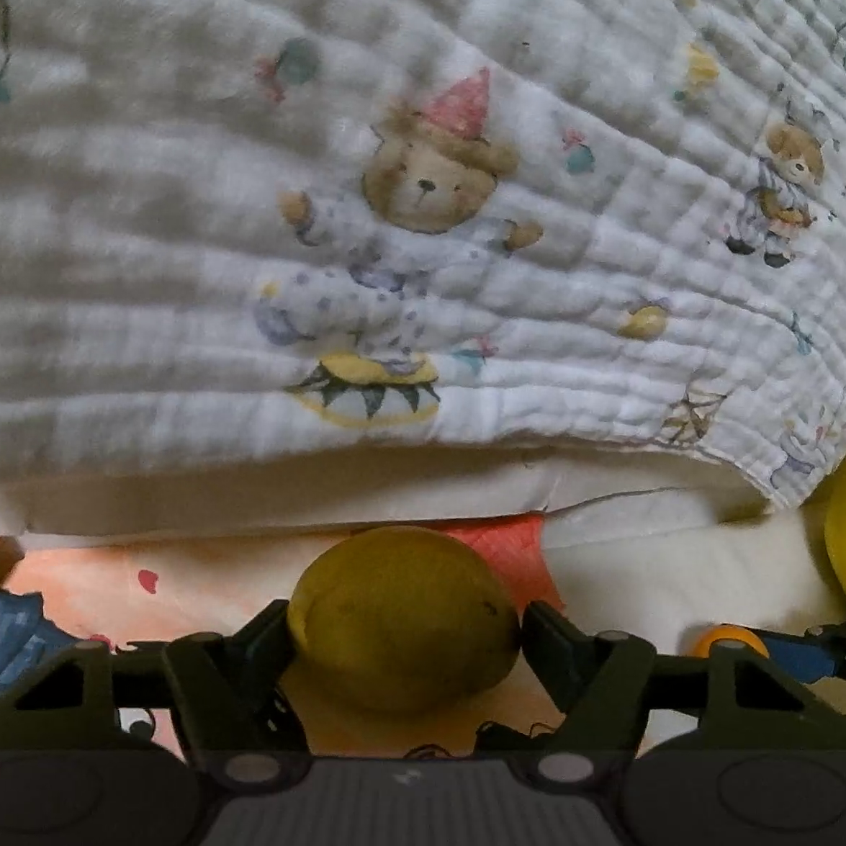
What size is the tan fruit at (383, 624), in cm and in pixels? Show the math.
Real size ≈ 5.6 cm
Endpoints: (301, 656), (500, 581)
Size in the image = √((500 − 301)² + (656 − 581)²) = 213 px
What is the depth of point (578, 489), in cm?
19.7
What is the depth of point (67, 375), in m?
0.062
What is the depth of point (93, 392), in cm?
6.7
